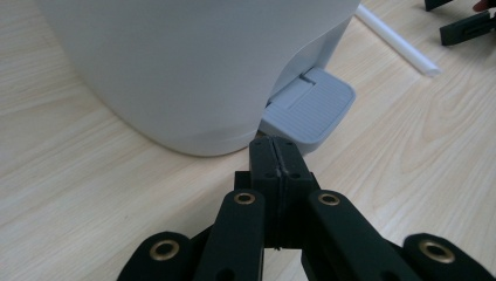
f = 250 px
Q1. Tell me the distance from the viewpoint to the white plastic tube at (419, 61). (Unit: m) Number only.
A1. 0.251

